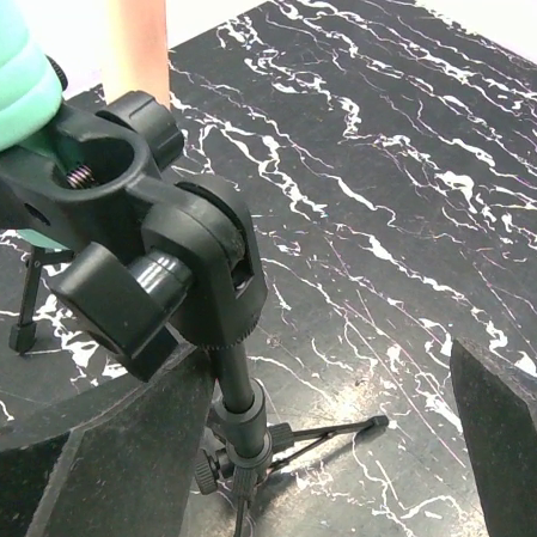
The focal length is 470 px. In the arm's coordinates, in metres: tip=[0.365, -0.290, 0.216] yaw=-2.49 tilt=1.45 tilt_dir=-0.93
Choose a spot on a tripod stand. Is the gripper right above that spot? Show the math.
Tripod stand: pixel (165, 251)
Going straight down, the gripper lands at: (299, 478)
Error right in the image ~ -0.037 m
Error up in the image ~ -0.016 m (measured in the arm's xy plane; from this camera angle, the point appears above the landing spot)
Image right, in the arm's axes = (cos(yaw), sin(yaw)) = (cos(-2.49), sin(-2.49)) = (-0.795, -0.606)
Image up, in the arm's axes = (-sin(yaw), cos(yaw)) = (0.606, -0.795)
Move = error right * image right + error up * image up = -0.037 * (-0.795, -0.606) + (-0.016) * (0.606, -0.795) = (0.020, 0.035) m
New position = tip + move = (0.365, -0.290) + (0.020, 0.035) = (0.385, -0.255) m
Distance to move = sqrt(0.020**2 + 0.035**2) = 0.040 m
Lined up (within 0.02 m)? 0.040 >= 0.02, so no
